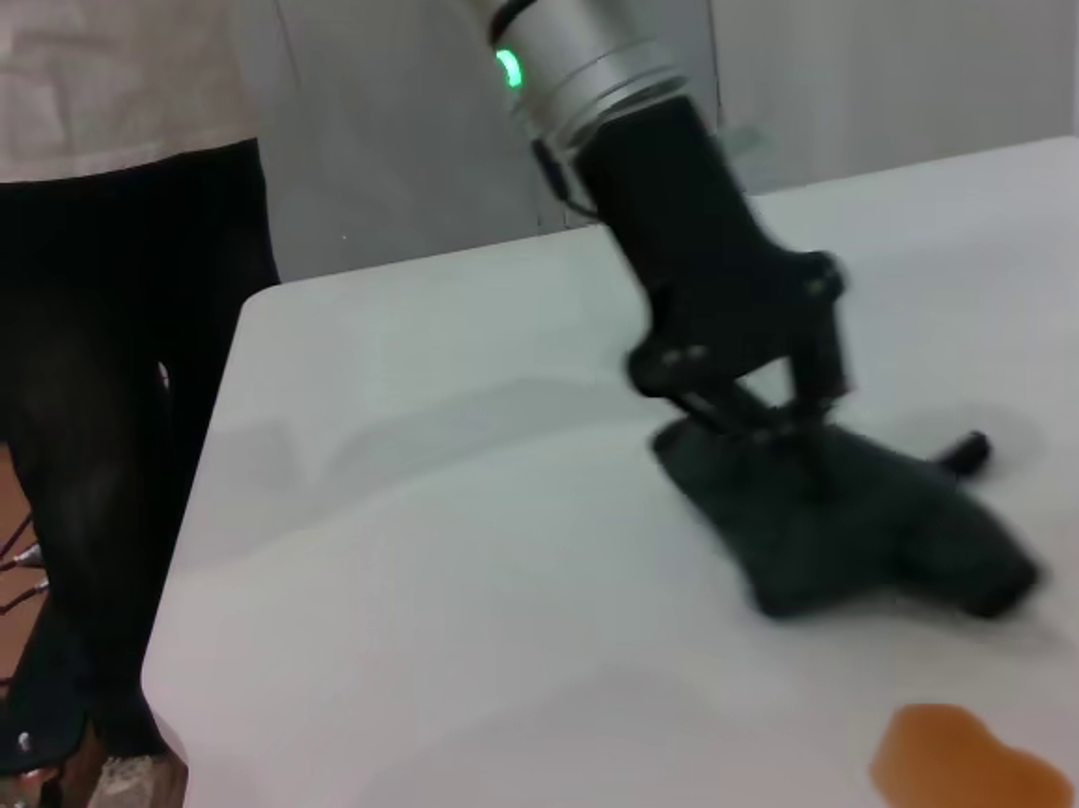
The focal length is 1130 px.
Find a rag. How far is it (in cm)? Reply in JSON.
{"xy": [859, 532], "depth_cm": 37.1}
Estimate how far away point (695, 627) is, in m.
0.386
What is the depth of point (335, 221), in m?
2.012
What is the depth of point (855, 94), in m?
1.475
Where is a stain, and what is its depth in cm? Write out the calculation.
Location: (971, 764)
Opposite edges: (870, 763), (1051, 763)
Span in the image = 1051 - 870 = 181 px
Real span: about 4.9 cm
Depth = focal length * real span / span in the image = 1130 * 4.9 / 181 = 30.6 cm
